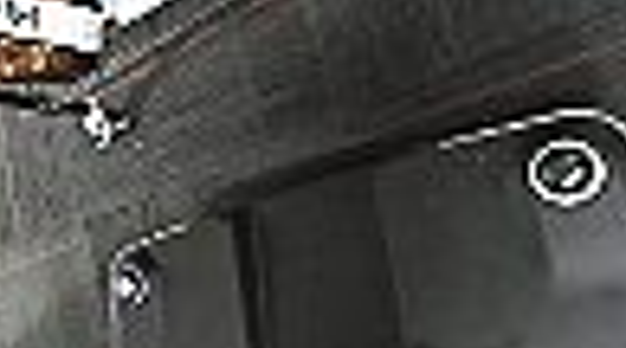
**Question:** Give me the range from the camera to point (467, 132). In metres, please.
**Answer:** 0.729 m.

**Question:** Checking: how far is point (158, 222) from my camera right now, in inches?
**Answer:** Looks like 37.9 in.

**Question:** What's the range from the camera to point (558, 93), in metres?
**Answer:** I'd estimate 0.683 m.

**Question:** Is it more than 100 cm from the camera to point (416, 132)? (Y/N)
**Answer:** N.

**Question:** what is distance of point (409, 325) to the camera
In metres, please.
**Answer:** 0.571 m.

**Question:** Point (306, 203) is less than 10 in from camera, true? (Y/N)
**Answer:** N.

